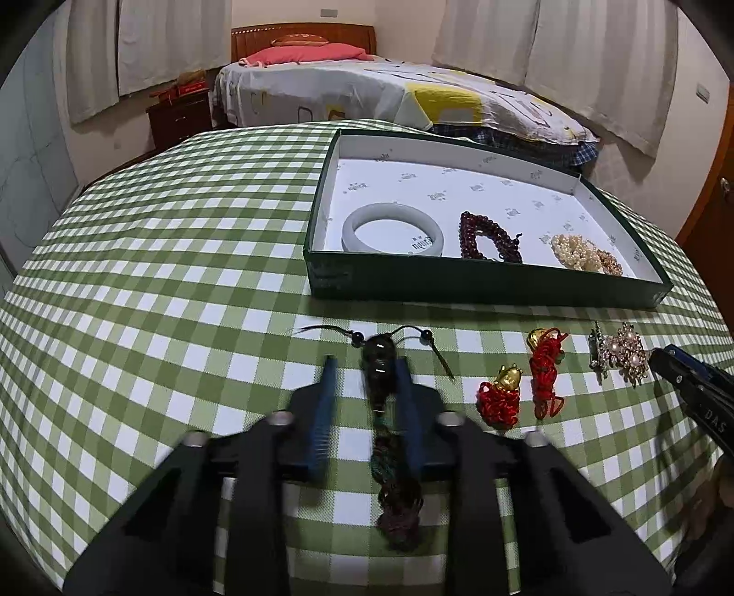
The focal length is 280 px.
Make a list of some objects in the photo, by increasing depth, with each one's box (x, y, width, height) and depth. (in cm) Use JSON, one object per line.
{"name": "black beaded necklace", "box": [300, 325, 154, 227], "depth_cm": 8.7}
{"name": "red cord gold charm", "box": [476, 363, 47, 67], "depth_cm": 11.0}
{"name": "red cord gold charm", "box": [527, 328, 41, 91], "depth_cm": 13.2}
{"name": "pearl bracelet", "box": [551, 234, 51, 38], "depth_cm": 18.9}
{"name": "black beaded necklace", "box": [459, 211, 64, 52], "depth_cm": 19.9}
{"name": "white jade bangle", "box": [342, 203, 102, 53], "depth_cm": 20.6}
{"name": "bed", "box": [213, 23, 385, 145], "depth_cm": 45.9}
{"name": "brown wooden nightstand", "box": [146, 90, 66, 61], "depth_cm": 129.5}

